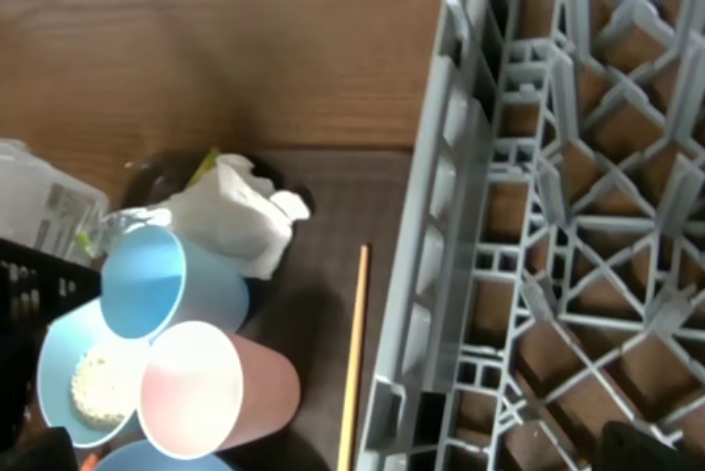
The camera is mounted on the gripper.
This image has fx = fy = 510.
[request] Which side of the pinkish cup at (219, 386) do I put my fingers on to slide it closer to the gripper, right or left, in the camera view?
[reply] Left.
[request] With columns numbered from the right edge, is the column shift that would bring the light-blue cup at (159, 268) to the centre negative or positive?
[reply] Negative.
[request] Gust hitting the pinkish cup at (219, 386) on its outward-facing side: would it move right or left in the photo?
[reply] Right.
